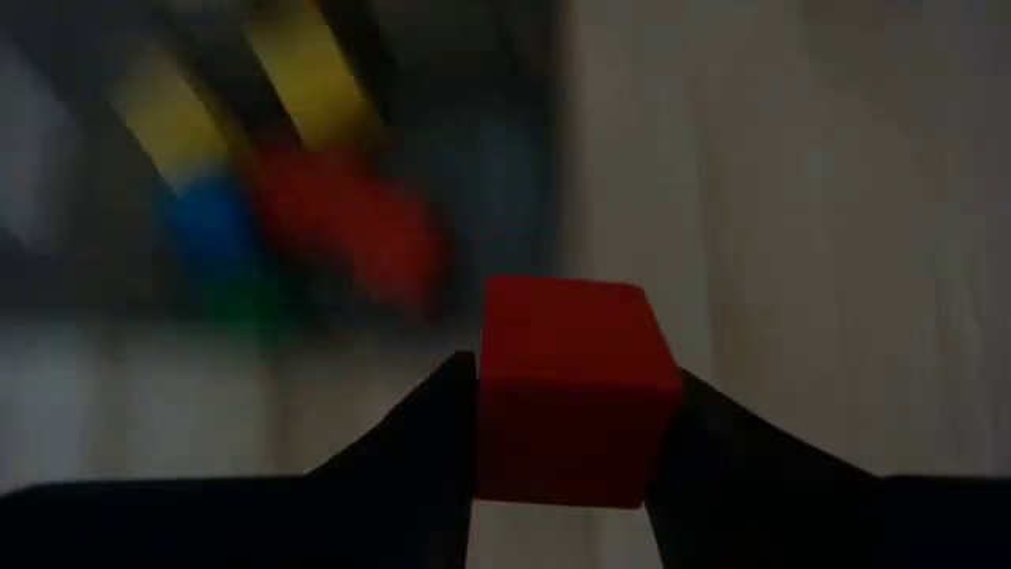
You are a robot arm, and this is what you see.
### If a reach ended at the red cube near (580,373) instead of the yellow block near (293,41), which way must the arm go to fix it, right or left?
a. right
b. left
b.

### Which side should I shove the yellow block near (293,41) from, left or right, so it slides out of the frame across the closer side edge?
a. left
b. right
b.

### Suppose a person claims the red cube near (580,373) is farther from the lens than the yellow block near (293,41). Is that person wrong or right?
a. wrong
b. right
a.

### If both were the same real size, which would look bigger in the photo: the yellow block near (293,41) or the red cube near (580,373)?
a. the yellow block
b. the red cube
b.

